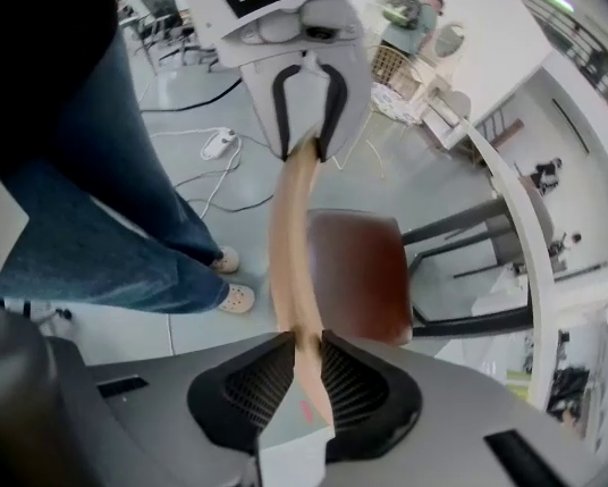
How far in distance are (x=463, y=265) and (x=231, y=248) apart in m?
1.841

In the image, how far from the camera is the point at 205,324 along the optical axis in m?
0.693

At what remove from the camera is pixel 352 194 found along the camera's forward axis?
1.051 meters

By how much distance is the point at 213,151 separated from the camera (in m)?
0.868

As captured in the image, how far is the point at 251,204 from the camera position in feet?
2.849

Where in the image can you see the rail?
(295, 241)

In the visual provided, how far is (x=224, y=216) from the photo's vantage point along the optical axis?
2.698 ft

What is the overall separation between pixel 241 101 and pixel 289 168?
146.4cm

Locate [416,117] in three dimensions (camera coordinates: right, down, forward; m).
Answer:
(0.671, -0.764, 0.774)

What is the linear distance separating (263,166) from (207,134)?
18.13 inches

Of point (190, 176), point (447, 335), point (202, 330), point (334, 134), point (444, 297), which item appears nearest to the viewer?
point (334, 134)

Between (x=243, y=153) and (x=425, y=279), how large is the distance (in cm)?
145.0

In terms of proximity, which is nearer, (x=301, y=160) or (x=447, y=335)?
(x=301, y=160)

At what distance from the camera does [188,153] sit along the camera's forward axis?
85.5cm

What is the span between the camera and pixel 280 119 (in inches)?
5.22

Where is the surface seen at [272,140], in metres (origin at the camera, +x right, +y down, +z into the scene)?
(-0.031, -0.100, 0.150)

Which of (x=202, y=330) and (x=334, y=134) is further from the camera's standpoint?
(x=202, y=330)

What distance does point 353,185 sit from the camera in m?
1.076
